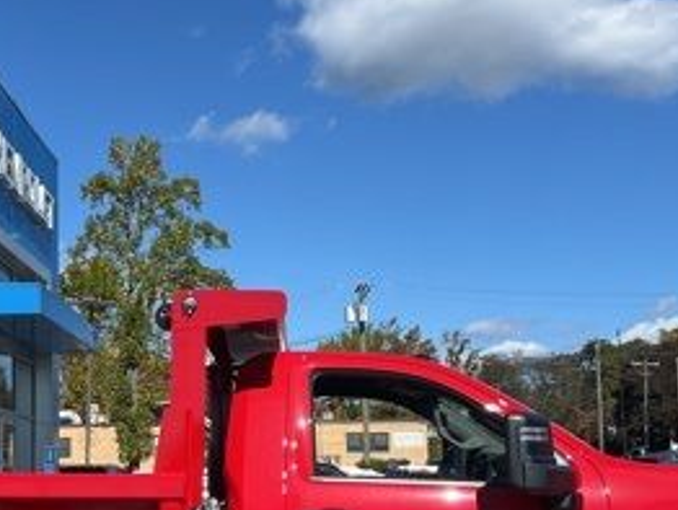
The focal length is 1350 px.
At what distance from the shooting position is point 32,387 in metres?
25.7

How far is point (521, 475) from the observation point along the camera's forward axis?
553cm

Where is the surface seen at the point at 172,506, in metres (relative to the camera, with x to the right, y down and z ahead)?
(-0.71, 1.07, 5.69)

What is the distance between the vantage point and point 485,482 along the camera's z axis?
594 centimetres

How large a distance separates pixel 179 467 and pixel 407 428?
4.12 ft

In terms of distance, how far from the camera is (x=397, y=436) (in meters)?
6.71

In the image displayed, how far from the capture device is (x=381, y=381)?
641 centimetres

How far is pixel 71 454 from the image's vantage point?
64.7 metres

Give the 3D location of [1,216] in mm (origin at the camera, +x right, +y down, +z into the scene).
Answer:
(-5462, -631, 21605)

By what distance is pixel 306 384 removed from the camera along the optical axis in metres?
6.23

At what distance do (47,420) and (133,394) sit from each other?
11.3m

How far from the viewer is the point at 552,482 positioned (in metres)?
5.64

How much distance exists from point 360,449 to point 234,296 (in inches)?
36.3

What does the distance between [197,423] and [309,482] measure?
0.57m

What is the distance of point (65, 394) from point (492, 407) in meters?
47.9

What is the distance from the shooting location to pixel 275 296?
6.29 meters

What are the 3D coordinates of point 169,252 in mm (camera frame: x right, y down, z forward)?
(-5259, -75, 41685)

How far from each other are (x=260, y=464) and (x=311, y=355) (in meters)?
0.64
